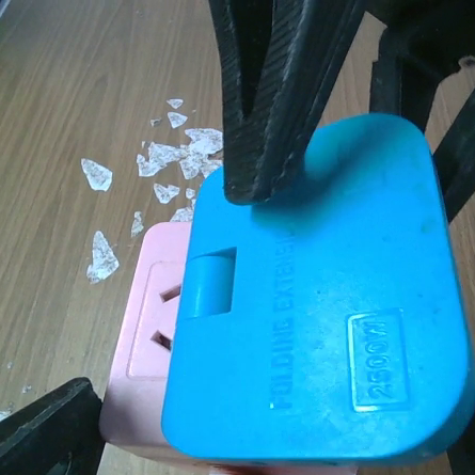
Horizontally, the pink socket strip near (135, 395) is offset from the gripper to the left.
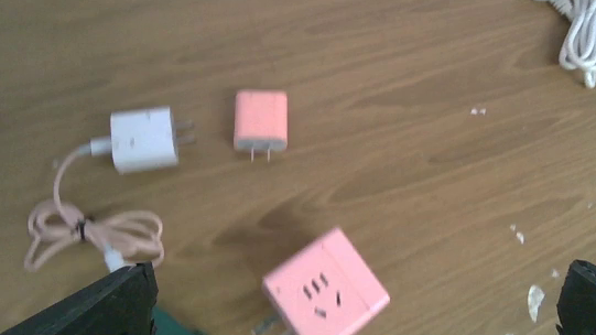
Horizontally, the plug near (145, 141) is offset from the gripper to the left.
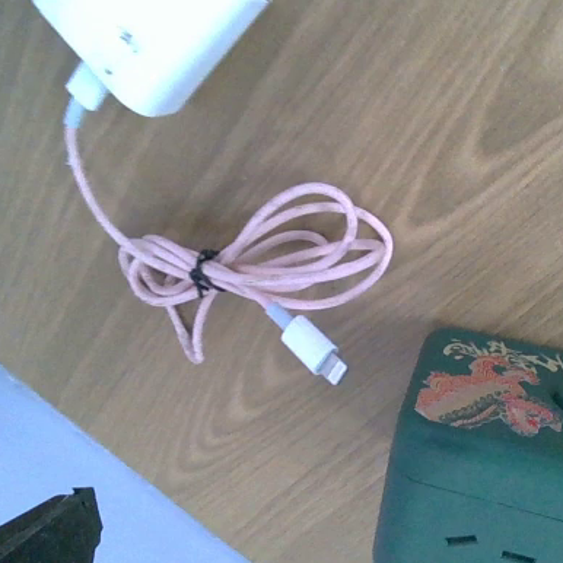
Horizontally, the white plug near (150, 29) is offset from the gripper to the left.
